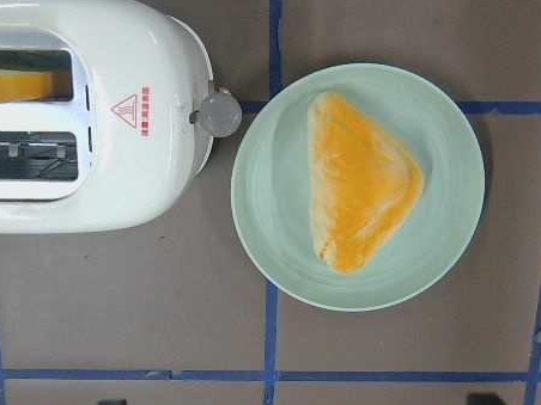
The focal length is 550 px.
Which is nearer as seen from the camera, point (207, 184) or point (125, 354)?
point (207, 184)

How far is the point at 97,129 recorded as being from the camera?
0.949ft

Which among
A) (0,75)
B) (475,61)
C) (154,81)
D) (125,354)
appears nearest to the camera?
(0,75)

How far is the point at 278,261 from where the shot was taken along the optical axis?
0.461m

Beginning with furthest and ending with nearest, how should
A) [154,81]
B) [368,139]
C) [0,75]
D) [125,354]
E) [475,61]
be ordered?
[125,354] > [475,61] > [368,139] > [154,81] > [0,75]

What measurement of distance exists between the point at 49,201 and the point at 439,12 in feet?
1.054

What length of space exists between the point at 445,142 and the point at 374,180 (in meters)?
0.079

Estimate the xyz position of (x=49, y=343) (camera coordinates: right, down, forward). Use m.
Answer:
(-0.197, 0.126, 0.488)

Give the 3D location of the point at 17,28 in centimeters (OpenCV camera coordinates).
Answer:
(-12.8, -8.8, 27.6)

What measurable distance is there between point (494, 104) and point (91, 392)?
43.0cm

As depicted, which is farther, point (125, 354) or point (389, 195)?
point (125, 354)

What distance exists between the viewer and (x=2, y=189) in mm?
297

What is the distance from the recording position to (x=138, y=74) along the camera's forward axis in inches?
11.14

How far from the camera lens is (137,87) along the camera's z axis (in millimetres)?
284

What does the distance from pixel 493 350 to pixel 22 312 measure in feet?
1.380

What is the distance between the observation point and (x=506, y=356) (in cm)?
50.3

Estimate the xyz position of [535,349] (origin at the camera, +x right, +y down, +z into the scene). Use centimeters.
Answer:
(23.8, 13.2, 50.2)

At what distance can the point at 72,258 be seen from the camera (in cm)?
47.0

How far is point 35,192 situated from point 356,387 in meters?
0.340

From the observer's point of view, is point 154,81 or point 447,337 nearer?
point 154,81

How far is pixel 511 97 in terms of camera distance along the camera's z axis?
450 millimetres

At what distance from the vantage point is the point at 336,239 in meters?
0.429

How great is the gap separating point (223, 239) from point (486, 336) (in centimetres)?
25.0
